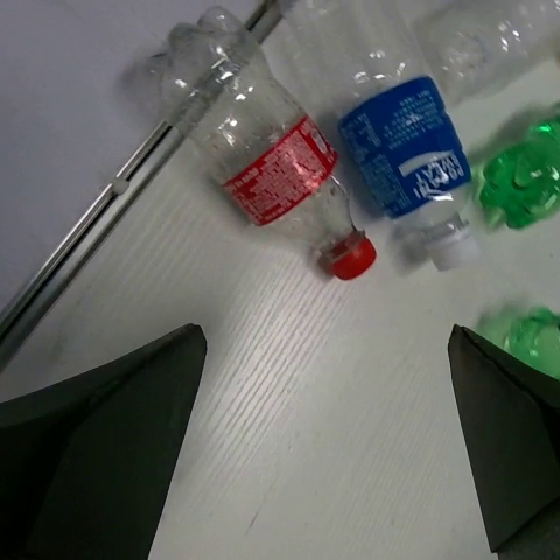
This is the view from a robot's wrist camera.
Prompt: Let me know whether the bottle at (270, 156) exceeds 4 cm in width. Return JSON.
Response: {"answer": true}

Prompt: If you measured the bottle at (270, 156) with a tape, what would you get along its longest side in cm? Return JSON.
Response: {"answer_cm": 16.2}

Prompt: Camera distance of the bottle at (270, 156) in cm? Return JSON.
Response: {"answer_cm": 22.8}

